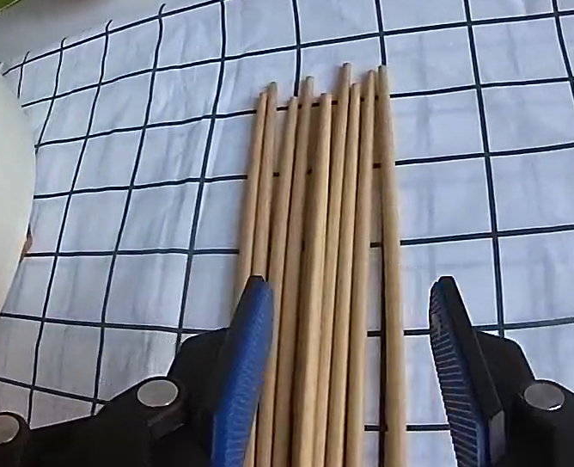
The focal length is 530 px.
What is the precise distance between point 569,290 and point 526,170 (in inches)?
2.23

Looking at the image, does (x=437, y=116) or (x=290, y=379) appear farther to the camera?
(x=437, y=116)

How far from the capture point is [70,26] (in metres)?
0.39

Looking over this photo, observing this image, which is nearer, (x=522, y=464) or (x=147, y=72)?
(x=522, y=464)

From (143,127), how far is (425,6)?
0.570ft

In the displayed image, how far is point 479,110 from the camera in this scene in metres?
0.23

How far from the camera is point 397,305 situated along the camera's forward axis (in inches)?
8.17

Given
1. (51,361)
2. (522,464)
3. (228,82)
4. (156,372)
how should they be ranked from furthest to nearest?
1. (228,82)
2. (51,361)
3. (156,372)
4. (522,464)

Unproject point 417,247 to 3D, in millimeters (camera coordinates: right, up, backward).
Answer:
(54, -6, -217)

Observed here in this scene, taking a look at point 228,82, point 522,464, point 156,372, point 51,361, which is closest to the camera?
point 522,464

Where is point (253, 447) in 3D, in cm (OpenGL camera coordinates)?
(-1.5, -8.7, -20.4)

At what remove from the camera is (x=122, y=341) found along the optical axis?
24.8cm

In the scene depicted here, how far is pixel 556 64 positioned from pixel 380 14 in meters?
0.10

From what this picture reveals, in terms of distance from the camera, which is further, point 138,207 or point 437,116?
point 138,207

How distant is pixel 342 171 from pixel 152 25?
0.566ft

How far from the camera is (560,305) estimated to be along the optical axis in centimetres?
18.6

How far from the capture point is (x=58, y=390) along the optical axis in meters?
0.25

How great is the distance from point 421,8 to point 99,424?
249 mm

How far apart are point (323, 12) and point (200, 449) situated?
0.25 meters

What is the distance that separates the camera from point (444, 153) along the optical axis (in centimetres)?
22.9

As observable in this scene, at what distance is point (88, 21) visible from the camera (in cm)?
38.1

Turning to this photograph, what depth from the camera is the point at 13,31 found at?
16.86 inches

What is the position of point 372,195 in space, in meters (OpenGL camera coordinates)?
(0.038, 0.017, -0.231)
